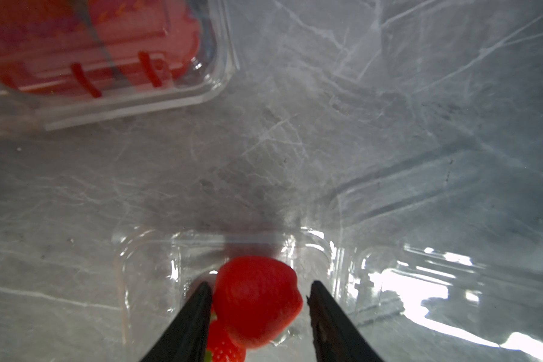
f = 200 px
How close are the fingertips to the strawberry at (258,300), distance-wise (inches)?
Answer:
About 0.3 in.
